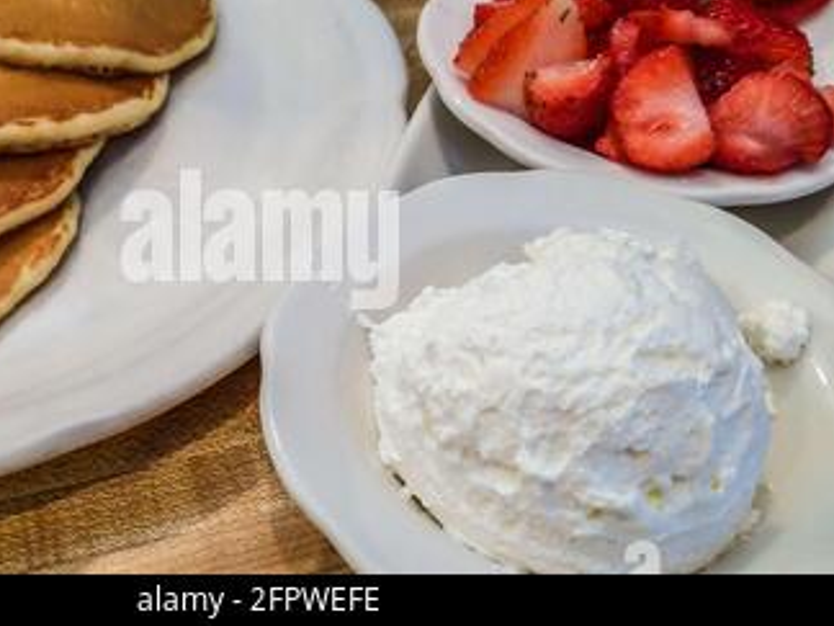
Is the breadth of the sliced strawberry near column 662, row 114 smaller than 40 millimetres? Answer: Yes.
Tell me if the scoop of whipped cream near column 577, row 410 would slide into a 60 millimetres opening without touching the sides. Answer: No.
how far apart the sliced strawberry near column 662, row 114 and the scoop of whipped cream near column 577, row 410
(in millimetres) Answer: 102 millimetres.
